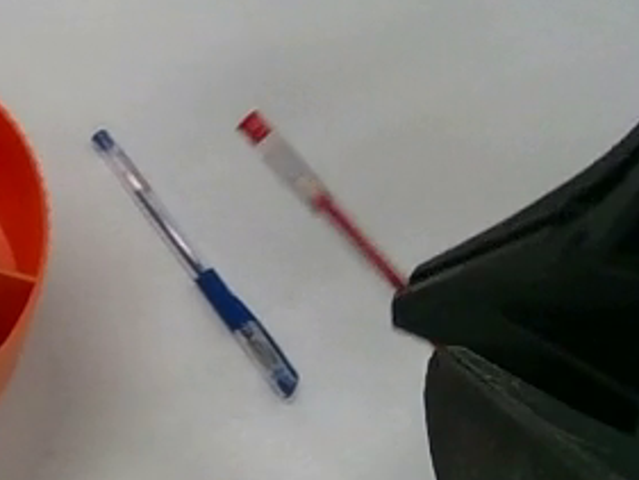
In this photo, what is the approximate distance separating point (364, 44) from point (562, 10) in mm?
148

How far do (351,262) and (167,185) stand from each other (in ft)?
0.309

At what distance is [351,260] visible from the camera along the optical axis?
0.428m

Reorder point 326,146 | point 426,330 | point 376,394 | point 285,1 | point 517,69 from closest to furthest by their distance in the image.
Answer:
point 426,330 → point 376,394 → point 326,146 → point 285,1 → point 517,69

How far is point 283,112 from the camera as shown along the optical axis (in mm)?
455

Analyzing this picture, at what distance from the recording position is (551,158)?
0.508 metres

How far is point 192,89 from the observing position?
1.447ft

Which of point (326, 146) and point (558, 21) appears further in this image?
point (558, 21)

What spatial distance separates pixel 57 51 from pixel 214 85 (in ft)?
0.261

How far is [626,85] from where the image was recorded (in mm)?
559

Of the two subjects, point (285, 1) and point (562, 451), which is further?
point (285, 1)

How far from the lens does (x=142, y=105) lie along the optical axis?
0.425 metres

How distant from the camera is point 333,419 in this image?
386mm

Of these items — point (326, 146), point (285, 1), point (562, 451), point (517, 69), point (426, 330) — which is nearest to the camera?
point (562, 451)

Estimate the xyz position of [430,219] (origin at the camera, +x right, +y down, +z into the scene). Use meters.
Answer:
(0.054, -0.010, 0.457)

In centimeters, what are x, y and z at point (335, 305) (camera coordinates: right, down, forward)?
(0.6, 3.0, 41.3)

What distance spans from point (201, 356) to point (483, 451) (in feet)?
0.864

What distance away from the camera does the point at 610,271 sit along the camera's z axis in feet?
0.723

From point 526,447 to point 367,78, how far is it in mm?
394

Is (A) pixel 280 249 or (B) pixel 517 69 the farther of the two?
(B) pixel 517 69

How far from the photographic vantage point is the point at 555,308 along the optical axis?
0.241 metres

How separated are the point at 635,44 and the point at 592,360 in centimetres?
39.0

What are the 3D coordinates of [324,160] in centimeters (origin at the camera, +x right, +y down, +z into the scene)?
(0.1, -4.0, 45.1)
